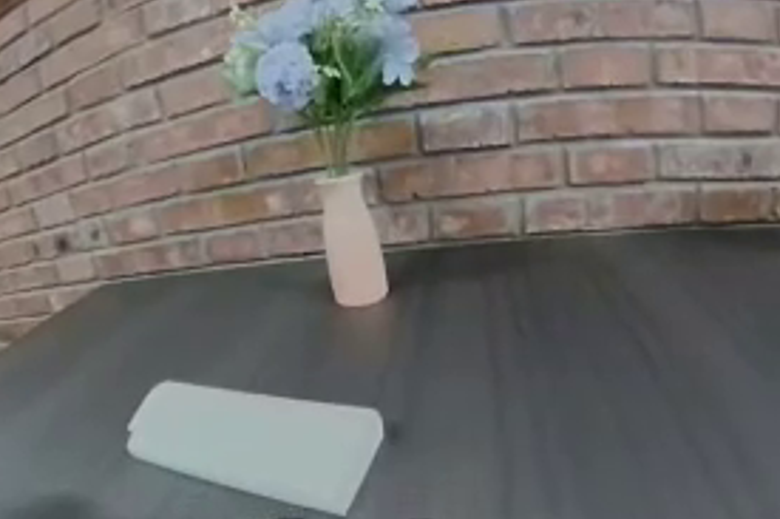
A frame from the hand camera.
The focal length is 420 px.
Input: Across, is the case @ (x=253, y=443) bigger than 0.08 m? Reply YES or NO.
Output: NO.
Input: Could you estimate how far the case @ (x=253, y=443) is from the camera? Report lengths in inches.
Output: 9.0 in.
